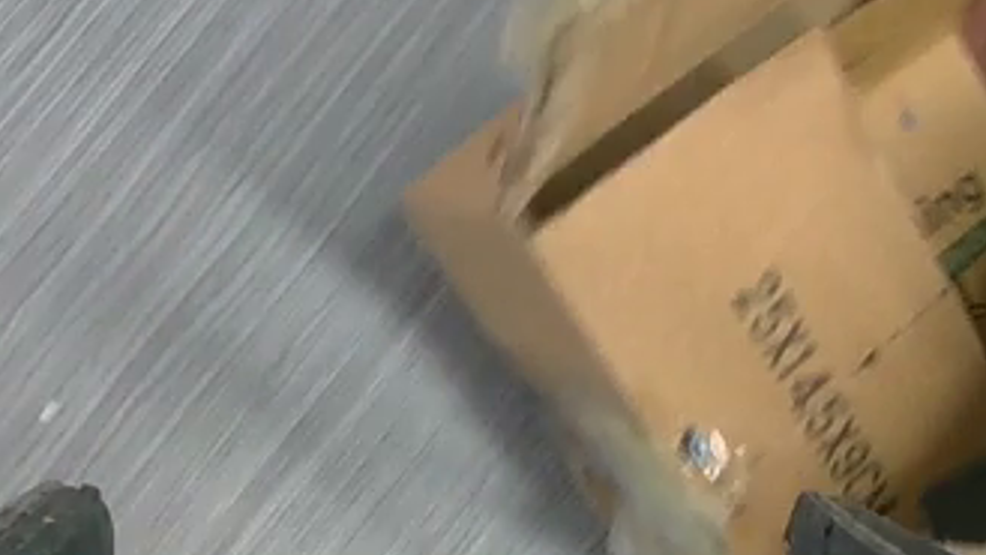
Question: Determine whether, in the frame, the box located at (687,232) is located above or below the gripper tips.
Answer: above

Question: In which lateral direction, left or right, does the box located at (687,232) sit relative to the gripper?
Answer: right

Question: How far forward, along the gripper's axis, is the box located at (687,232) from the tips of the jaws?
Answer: 8.9 cm

